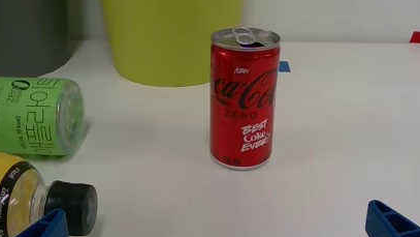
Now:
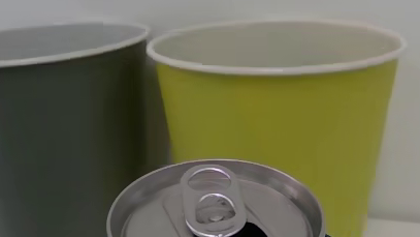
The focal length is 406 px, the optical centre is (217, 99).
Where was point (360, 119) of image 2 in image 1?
out of view
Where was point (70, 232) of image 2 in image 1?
[8, 32]
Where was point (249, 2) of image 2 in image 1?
out of view
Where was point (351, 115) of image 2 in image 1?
out of view
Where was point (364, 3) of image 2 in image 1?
out of view
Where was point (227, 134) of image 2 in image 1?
out of view
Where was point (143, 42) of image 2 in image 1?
out of view
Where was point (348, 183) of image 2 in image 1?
out of view
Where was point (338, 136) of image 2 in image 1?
out of view
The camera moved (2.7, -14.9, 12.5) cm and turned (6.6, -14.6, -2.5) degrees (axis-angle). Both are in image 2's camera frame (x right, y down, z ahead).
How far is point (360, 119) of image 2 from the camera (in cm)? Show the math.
Match in image 1: out of view, so can't triangulate
Depth ≈ 27.2 cm
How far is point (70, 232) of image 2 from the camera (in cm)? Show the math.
Match in image 1: (8, 32)
Lens distortion: small
Without the rotation = (8, 32) rotated by (-6.6, 14.6, 2.5) degrees = (129, 77)
Parallax in y = 77 − 232 = -155 px
Pixels from centre = 77 − 99 = -22 px
Depth = (focal length × move down − pixels from centre × move ahead) ÷ parallax = (406 × (-14.9) − (-22) × 12.5) ÷ (-155) = (-6049.4 − (-275)) ÷ (-155) = -5774.4 ÷ (-155) = 37.3 cm
